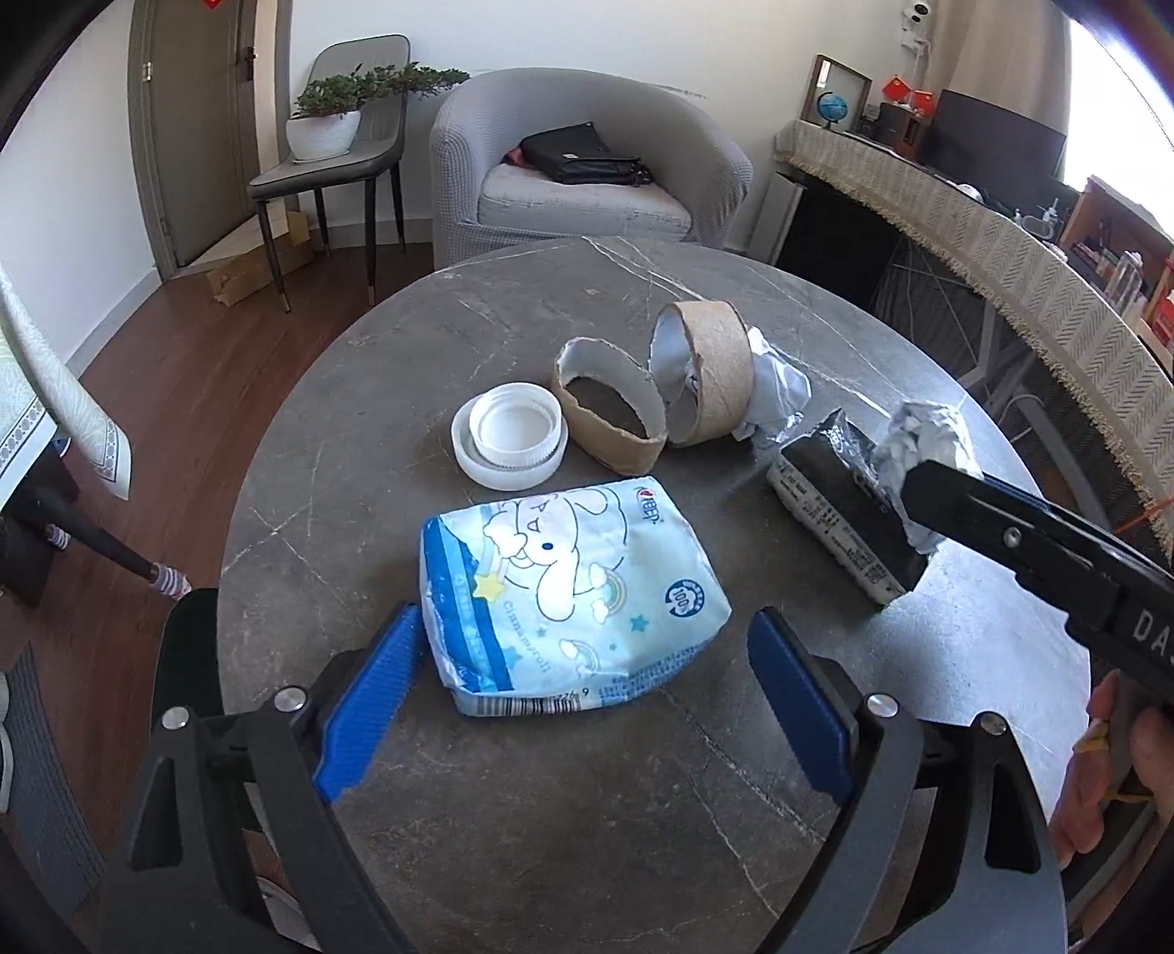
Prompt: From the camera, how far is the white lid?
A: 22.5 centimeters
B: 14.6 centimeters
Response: B

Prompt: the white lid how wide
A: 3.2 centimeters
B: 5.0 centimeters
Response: A

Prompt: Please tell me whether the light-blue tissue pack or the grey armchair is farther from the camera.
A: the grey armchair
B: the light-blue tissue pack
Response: A

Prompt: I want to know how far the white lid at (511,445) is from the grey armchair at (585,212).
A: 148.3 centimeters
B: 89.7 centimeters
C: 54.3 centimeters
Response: B

